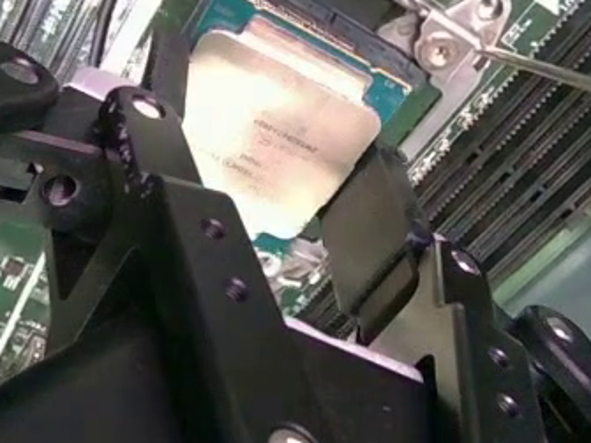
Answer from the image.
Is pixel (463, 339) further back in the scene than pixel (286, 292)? No
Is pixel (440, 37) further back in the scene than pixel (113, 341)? Yes
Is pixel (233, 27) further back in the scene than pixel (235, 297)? Yes
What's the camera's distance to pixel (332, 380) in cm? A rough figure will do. 9
